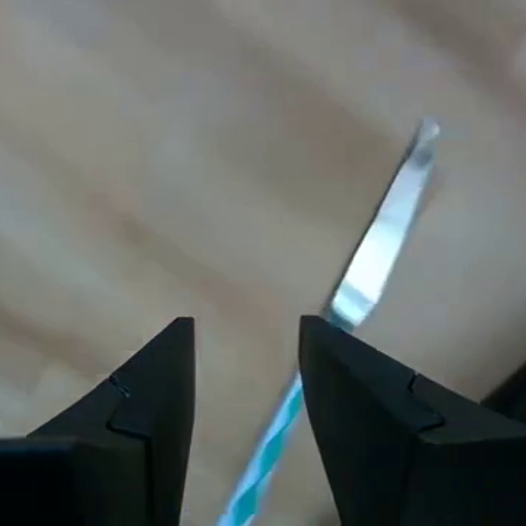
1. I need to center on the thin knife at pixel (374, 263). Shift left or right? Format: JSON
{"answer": "right"}
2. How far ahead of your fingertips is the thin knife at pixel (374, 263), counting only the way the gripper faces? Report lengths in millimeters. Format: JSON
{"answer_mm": 91}
